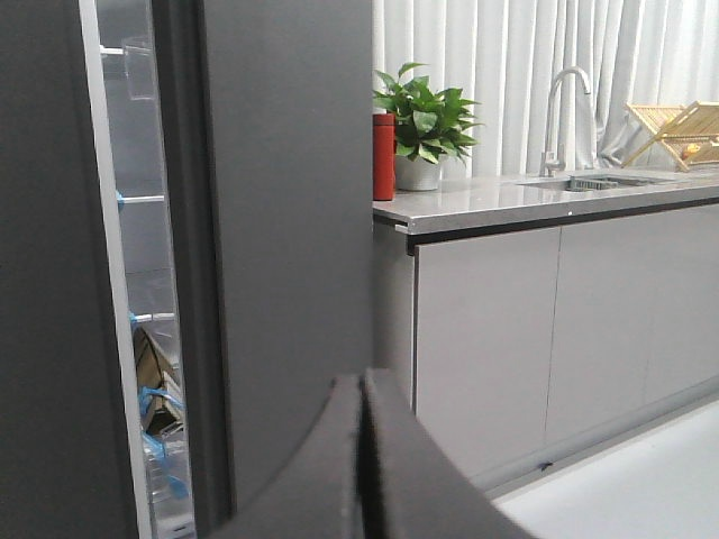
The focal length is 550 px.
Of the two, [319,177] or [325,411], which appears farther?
[319,177]

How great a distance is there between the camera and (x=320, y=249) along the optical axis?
975mm

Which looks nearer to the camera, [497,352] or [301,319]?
[301,319]

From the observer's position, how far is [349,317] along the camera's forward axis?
105.0cm

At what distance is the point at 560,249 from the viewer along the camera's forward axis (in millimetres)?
1446

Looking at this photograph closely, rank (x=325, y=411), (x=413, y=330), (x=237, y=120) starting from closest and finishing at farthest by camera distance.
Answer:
1. (x=325, y=411)
2. (x=237, y=120)
3. (x=413, y=330)

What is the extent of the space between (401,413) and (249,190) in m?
0.798

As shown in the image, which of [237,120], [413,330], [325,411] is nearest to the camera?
[325,411]

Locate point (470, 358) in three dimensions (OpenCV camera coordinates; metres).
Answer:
(0.267, 0.254, 1.385)

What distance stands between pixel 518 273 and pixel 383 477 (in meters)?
1.378

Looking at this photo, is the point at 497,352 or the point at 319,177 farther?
the point at 497,352

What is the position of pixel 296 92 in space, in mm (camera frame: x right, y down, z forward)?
(-110, -269, 896)

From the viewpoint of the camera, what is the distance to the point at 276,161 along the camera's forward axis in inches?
34.86

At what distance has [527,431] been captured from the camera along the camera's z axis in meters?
1.568

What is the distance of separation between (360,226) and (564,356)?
842mm

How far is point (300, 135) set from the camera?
912 millimetres

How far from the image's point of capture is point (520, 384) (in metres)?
1.489

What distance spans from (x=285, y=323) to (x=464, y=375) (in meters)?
0.611

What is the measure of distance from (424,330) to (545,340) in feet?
1.343

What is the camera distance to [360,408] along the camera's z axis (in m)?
0.092

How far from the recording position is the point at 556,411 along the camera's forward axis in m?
1.573

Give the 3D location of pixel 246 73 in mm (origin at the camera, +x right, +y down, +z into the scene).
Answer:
(-176, -276, 828)

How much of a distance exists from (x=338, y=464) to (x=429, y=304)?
1229 millimetres
